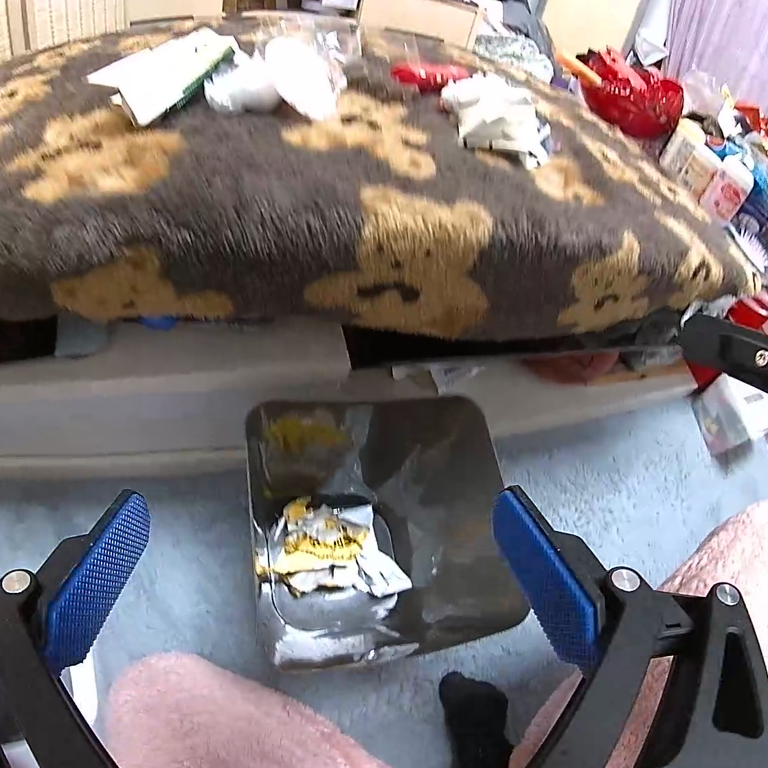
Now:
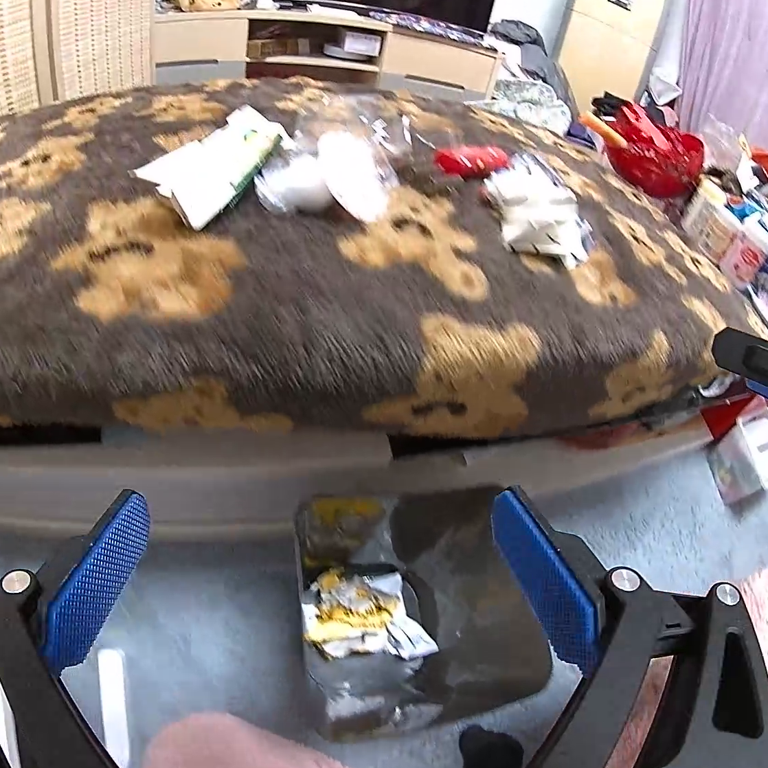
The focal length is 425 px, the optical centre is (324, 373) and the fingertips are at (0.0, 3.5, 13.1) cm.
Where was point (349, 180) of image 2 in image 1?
[295, 80]
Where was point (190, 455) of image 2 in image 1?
[142, 365]
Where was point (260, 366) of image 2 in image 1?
[190, 231]
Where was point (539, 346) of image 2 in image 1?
[491, 224]
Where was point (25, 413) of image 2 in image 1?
out of view
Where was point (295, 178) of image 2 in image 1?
[243, 81]
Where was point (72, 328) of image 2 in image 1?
[16, 212]
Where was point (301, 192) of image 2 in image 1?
[249, 92]
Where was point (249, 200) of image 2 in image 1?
[197, 103]
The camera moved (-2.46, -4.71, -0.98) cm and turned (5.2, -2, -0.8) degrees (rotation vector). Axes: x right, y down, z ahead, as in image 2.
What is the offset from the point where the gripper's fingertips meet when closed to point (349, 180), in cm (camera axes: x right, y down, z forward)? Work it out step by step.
Match in image 1: (295, 80)
Lens distortion: too large to triangulate
Estimated depth ~ 26.0 cm
Right of the camera ~ 1.6 cm
Down from the camera ~ -12.8 cm
From the fingertips = (right, down, depth) - fingertips = (1.6, -12.8, 26.0) - (0.0, 3.5, 13.1) = (1.6, -16.3, 12.9) cm
Between the fingers? no
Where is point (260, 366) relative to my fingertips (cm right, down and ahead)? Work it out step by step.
Match in image 1: (190, 231)
Lens distortion: too large to triangulate
Estimated depth ~ 20.2 cm
Right of the camera = (x - centre x) * depth / focal length = (260 - 324) * 20.2 / 425 = -3.0 cm
Down from the camera = (y - centre y) * depth / focal length = (366 - 373) * 20.2 / 425 = -0.3 cm
From the fingertips = (right, down, depth) - fingertips = (-3.0, -0.3, 20.2) - (0.0, 3.5, 13.1) = (-3.0, -3.8, 7.1) cm
Between the fingers? no
